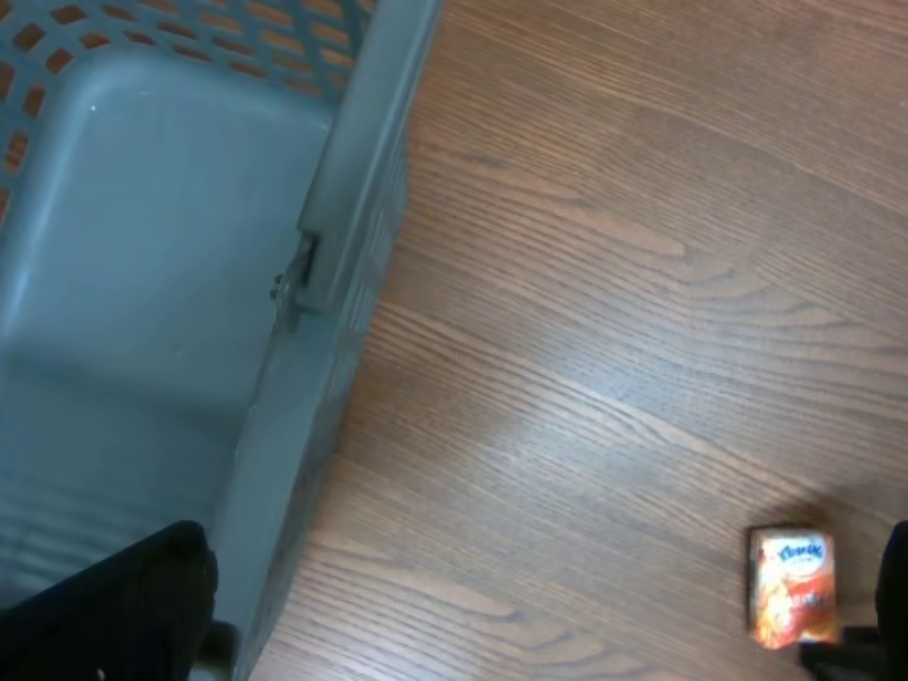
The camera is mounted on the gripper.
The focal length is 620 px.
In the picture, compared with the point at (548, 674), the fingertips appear higher.
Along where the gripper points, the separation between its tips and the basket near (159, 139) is 354 mm.
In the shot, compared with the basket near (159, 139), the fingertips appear lower.
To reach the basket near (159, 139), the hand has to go left.
